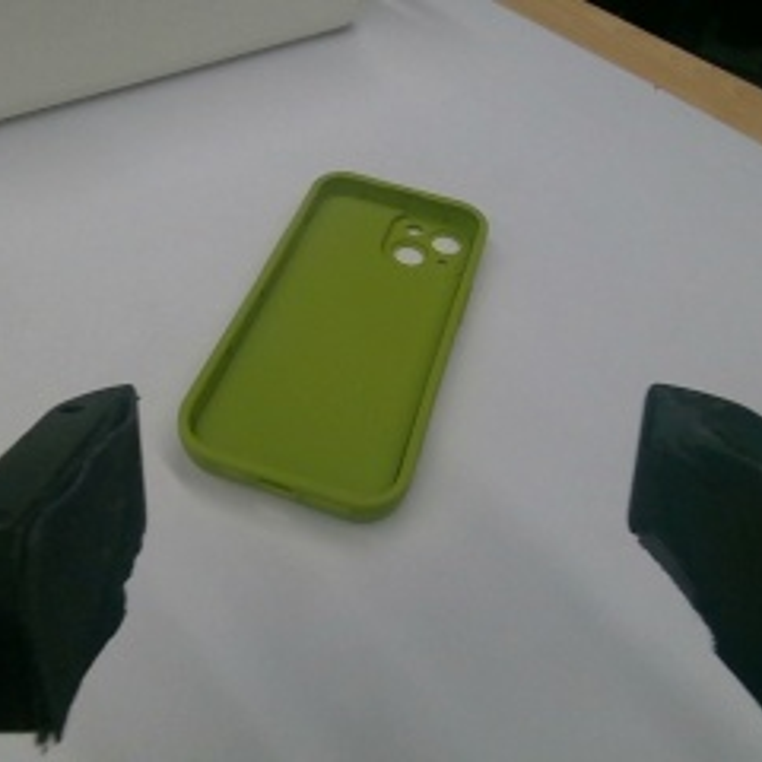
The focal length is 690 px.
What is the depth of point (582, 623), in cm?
19.7
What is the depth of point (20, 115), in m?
0.328
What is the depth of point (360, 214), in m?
0.295
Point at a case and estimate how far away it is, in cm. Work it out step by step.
Location: (338, 341)
Edges: (239, 305), (443, 373)
Span in the image = sqrt((443 - 239)**2 + (373 - 305)**2) = 215 px
True span ~ 7.7 cm
Depth = focal length * true span / span in the image = 690 * 7.7 / 215 = 24.7 cm
